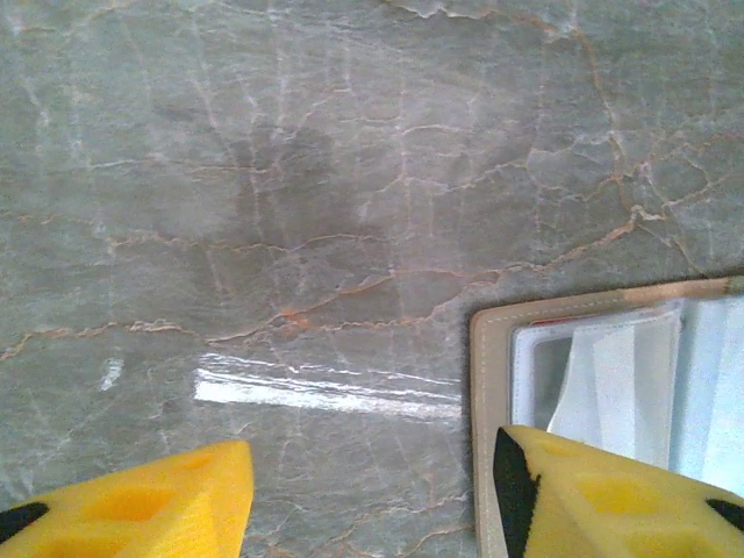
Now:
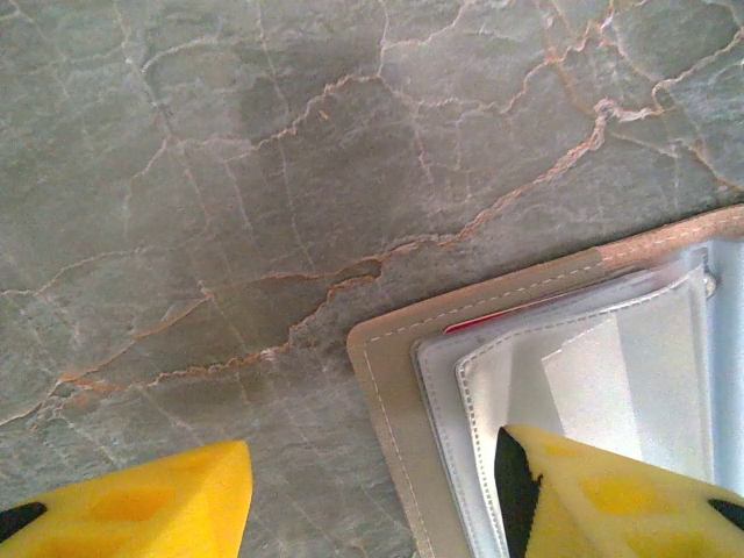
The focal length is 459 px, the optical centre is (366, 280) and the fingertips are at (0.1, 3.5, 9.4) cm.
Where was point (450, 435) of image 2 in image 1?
[518, 398]
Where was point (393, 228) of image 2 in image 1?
[511, 255]
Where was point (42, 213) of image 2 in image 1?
[314, 201]
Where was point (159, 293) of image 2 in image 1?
[364, 267]
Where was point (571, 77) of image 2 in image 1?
[622, 189]
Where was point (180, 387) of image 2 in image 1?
[353, 334]
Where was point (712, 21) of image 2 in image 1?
[695, 176]
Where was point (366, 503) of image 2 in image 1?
[444, 446]
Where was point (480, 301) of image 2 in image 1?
[552, 309]
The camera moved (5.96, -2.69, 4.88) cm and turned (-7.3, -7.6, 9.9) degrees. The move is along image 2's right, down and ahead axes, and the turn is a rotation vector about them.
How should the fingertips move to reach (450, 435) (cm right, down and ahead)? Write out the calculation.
In image 1: (518, 398)
Lens distortion: small
Corrected for the turn = (518, 398) rotated by (7.3, 7.6, -9.9) degrees = (599, 308)
Parallax in x = 599 - 450 = 149 px
Pixels from centre = 599 - 366 = 233 px
Depth = (focal length * move right - pixels from centre * move ahead) / parallax = (459 * 5.96 - 233 * 4.88) / 149 = (2735.64 - 1137.04) / 149 = 1598.6 / 149 = 10.7 cm
Right of the camera = (x - centre x) * depth / focal length = (450 - 366) * 10.7 / 459 = 2.0 cm
Down from the camera = (y - centre y) * depth / focal length = (435 - 280) * 10.7 / 459 = 3.6 cm
From the fingertips = (right, down, depth) - fingertips = (2.0, 3.6, 10.7) - (0.1, 3.5, 9.4) = (1.9, 0.1, 1.3) cm
If I closed now, would that point be between the fingertips? maybe
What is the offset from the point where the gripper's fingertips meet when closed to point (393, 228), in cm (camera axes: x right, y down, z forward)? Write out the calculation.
In image 1: (511, 255)
Lens distortion: small
Corrected for the turn = (511, 255) rotated by (7.3, 7.6, -9.9) degrees = (572, 161)
Parallax in x = 572 - 393 = 179 px
Pixels from centre = 572 - 366 = 206 px
Depth = (focal length * move right - pixels from centre * move ahead) / parallax = (459 * 5.96 - 206 * 4.88) / 179 = (2735.64 - 1005.28) / 179 = 1730.36 / 179 = 9.7 cm
Right of the camera = (x - centre x) * depth / focal length = (393 - 366) * 9.7 / 459 = 0.6 cm
Down from the camera = (y - centre y) * depth / focal length = (228 - 280) * 9.7 / 459 = -1.1 cm
From the fingertips = (right, down, depth) - fingertips = (0.6, -1.1, 9.7) - (0.1, 3.5, 9.4) = (0.5, -4.6, 0.3) cm
If I closed now, would that point be between the fingertips? no
